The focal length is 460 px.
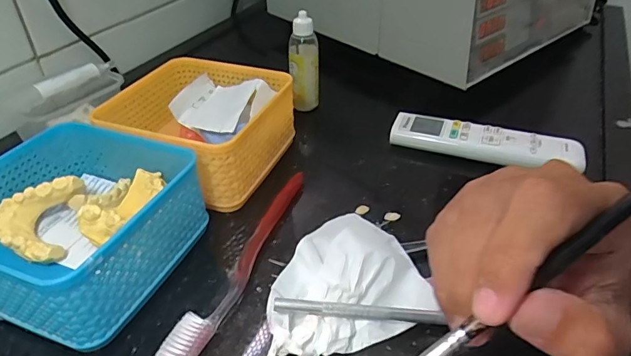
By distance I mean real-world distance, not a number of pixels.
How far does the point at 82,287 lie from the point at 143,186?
106 millimetres

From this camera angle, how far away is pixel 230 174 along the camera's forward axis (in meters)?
0.343

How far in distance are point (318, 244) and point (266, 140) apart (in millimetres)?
118

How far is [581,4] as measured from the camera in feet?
2.127

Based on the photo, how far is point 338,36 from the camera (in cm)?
62.5

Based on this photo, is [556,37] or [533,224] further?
[556,37]

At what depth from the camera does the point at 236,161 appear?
13.44 inches

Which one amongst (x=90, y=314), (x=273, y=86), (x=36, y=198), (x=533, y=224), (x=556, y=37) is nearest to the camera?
(x=533, y=224)

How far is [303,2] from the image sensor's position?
2.080 ft

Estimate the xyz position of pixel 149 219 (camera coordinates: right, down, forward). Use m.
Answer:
(-0.100, 0.025, 0.278)

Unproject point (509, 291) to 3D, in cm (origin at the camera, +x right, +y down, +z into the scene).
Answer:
(6.1, 3.6, 14.4)

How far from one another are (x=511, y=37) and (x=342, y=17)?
0.212 metres

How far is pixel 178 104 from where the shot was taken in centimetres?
41.8

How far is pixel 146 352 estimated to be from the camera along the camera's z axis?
10.50 inches

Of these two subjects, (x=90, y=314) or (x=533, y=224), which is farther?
(x=90, y=314)

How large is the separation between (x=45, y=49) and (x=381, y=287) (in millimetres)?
449

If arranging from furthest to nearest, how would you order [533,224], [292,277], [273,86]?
[273,86] → [292,277] → [533,224]

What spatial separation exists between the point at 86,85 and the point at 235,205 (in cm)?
22.4

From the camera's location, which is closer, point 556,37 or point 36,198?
point 36,198

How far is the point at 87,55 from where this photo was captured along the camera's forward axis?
1.764ft

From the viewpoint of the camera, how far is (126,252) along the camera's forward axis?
10.50 inches

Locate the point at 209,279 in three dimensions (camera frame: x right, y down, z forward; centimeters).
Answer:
(-7.1, 6.8, 31.0)

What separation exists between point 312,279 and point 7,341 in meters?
0.184
